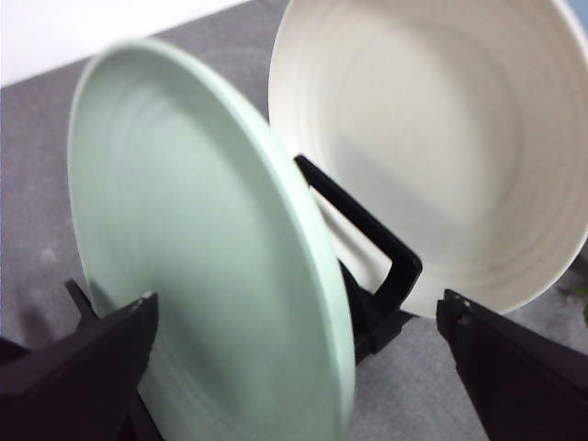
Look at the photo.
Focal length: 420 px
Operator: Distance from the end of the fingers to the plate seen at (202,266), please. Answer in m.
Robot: 0.077 m.
